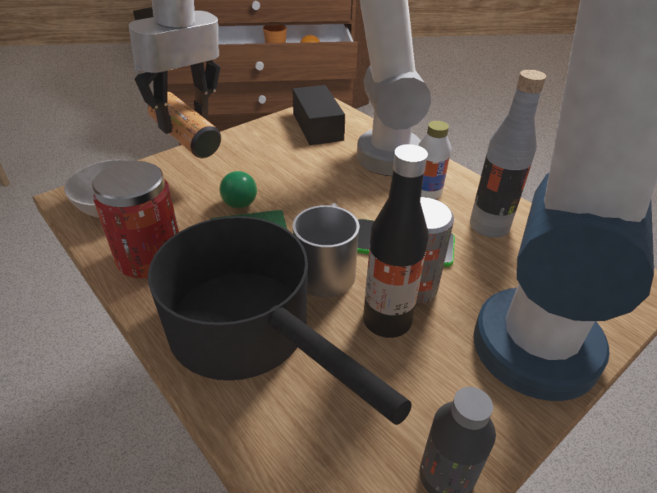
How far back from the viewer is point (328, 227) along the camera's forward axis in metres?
0.672

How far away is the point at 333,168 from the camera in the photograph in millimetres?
875

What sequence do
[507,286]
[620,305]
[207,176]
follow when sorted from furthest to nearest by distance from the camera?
[207,176] → [507,286] → [620,305]

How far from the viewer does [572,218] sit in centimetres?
42.4

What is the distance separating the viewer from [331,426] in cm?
51.3

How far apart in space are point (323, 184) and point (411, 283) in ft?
1.109

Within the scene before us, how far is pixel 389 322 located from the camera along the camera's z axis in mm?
583

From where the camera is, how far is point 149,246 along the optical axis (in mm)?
630

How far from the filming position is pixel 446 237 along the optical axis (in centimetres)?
57.6

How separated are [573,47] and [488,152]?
1.001 feet

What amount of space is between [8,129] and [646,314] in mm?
2580

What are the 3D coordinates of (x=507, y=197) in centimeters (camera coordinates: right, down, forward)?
(24.4, -6.7, 69.7)

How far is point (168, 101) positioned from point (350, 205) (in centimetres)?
32.4

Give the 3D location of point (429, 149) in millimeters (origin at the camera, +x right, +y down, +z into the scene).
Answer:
(150, -144, 761)

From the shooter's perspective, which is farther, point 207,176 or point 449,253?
point 207,176

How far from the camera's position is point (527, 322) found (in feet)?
1.729

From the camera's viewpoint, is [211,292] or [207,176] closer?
[211,292]

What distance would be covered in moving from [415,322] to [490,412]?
0.753 ft

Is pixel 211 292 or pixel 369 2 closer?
pixel 211 292

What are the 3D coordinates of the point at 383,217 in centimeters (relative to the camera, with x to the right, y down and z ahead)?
(5.5, -2.9, 51.0)

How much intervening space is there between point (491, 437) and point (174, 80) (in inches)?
63.16

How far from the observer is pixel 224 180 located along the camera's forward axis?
75.4 centimetres

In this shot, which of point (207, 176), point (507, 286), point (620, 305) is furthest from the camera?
point (207, 176)
